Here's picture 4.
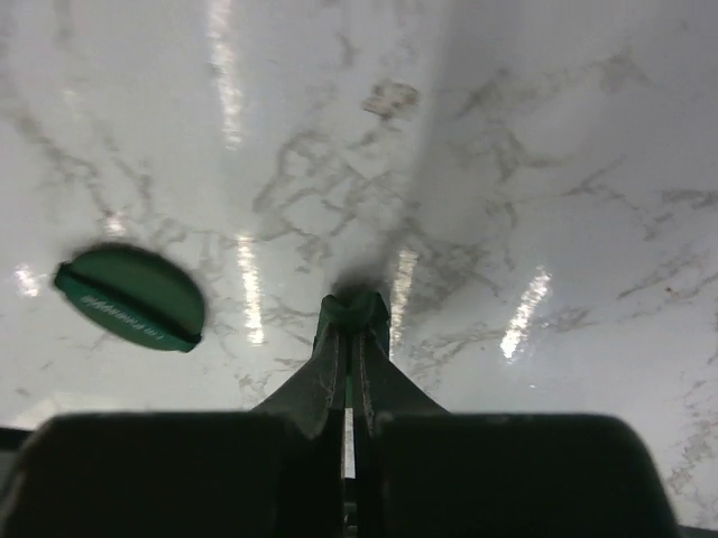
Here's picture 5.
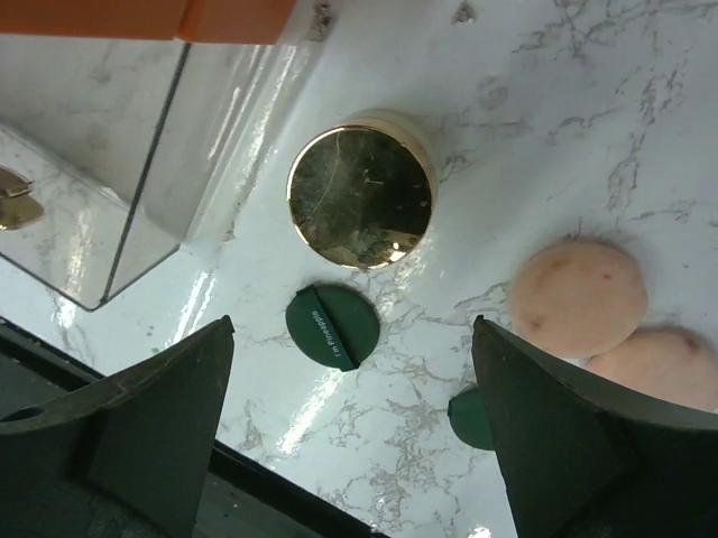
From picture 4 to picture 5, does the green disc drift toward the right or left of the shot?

right

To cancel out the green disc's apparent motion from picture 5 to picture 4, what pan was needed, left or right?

left

